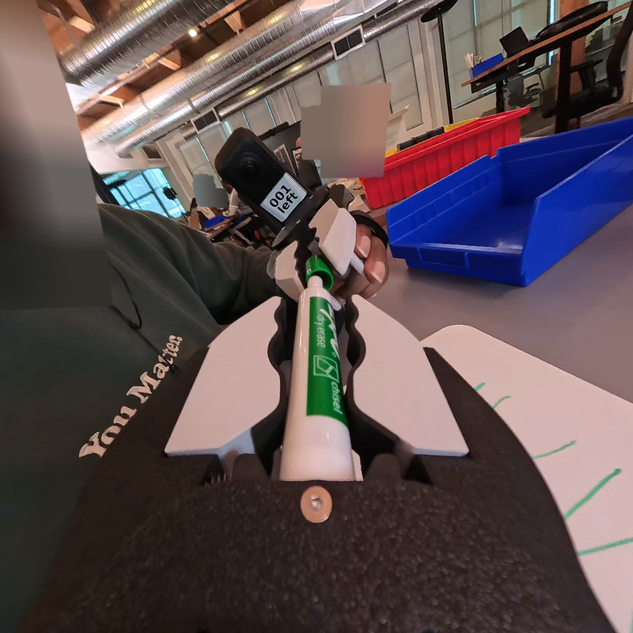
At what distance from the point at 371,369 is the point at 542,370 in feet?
0.701

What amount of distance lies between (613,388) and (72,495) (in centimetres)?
35.7

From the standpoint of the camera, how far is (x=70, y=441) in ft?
0.551

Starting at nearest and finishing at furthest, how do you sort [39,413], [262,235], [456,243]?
[39,413], [456,243], [262,235]

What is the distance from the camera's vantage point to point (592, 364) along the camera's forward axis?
206 mm

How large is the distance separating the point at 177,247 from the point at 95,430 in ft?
0.732

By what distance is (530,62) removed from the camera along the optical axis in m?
2.382

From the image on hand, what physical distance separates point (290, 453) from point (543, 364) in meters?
0.249

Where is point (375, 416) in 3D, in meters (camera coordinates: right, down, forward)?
(0.015, 0.026, 0.070)

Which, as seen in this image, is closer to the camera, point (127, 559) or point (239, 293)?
point (127, 559)

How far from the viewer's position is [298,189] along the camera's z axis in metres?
0.263

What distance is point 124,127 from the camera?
4.294 meters

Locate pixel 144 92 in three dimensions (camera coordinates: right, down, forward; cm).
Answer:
(-270.9, -354.3, 422.0)

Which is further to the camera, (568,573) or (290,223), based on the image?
(290,223)

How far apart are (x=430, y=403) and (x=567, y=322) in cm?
26.7

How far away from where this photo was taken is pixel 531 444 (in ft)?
0.579

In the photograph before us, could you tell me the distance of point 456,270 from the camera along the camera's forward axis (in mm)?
372

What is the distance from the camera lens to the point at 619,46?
2185 millimetres

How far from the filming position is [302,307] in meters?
0.116

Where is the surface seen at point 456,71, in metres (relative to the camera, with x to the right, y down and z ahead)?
(2.589, -4.530, 4.925)

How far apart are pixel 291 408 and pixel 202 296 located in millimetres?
342

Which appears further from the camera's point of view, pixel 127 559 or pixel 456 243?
pixel 456 243

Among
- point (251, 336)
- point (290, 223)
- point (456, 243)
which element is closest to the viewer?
point (251, 336)
